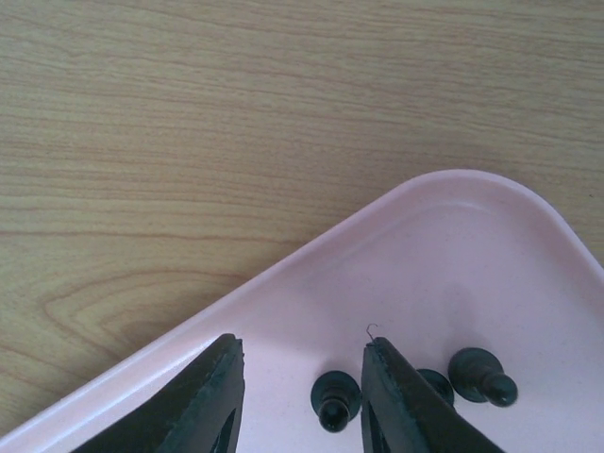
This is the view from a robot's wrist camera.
Q1. What's the camera depth reading for the black pawn at (478, 379)? A rough figure will do. Answer in a sentence.
A1. The depth of the black pawn at (478, 379) is 10 centimetres.

Q2. In this picture, how far from the camera is the pink rounded plastic tray at (460, 260)? A rough figure will do. Answer in a sentence.
A2. The pink rounded plastic tray at (460, 260) sits 12 centimetres from the camera.

